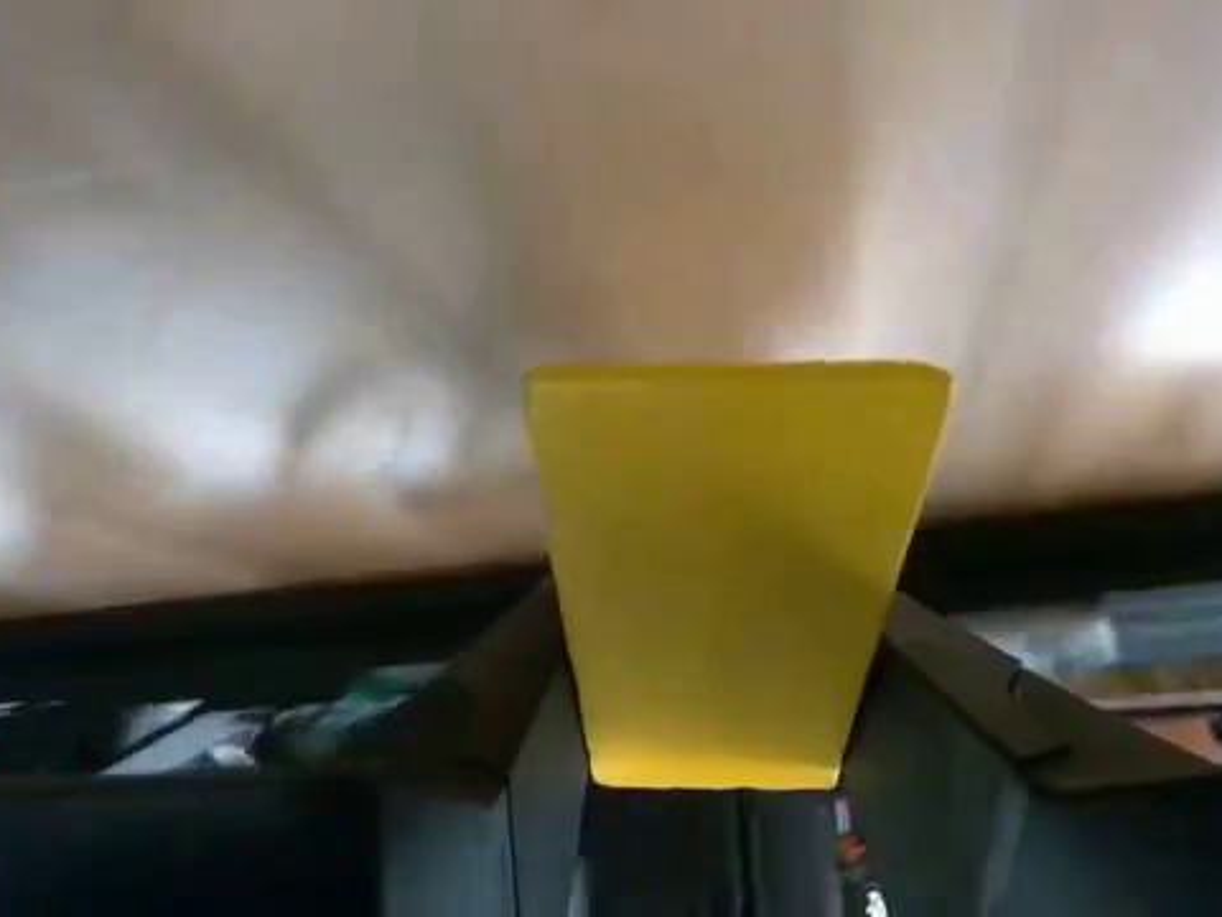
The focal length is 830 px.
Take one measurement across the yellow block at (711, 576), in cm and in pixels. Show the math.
Physical size ≈ 3.0 cm
Opposite edges: (556, 576), (894, 576)
Size in the image = 894 − 556 = 338 px
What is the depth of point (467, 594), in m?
0.170
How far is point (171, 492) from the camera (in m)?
0.123
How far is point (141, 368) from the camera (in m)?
0.087
